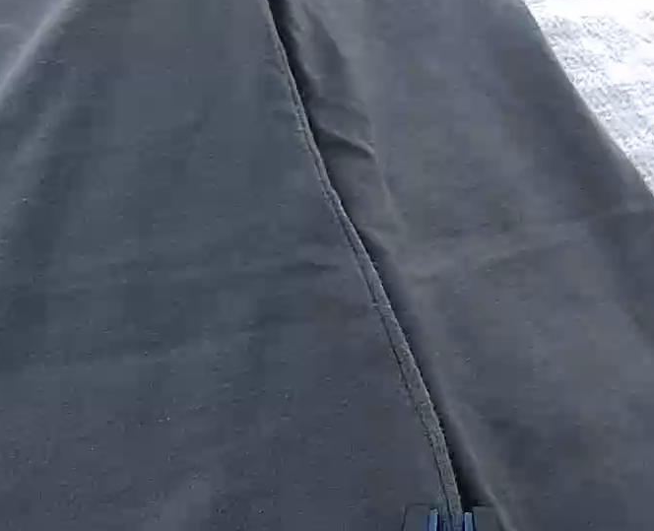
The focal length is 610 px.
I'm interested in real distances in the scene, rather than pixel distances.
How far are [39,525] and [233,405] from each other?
5.6 centimetres

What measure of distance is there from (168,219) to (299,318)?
47mm

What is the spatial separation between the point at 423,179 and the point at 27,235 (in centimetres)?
12.0

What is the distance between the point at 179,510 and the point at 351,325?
0.206 ft

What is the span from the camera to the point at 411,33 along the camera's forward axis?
0.23 m

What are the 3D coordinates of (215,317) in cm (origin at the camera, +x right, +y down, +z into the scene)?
(-2.9, 1.3, 15.3)

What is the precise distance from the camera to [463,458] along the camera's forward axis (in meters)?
0.14

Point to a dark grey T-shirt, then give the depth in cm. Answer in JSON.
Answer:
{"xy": [148, 248], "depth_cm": 16.0}

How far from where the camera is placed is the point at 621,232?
19.2cm

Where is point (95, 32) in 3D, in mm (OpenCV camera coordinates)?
(-86, -85, 197)

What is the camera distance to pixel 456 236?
18.1cm

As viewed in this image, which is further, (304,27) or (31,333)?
(304,27)

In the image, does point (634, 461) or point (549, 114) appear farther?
point (549, 114)

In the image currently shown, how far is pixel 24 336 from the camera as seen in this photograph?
143 mm

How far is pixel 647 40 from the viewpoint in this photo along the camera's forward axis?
0.32m

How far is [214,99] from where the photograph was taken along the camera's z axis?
0.19 meters

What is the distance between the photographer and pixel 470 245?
181 mm
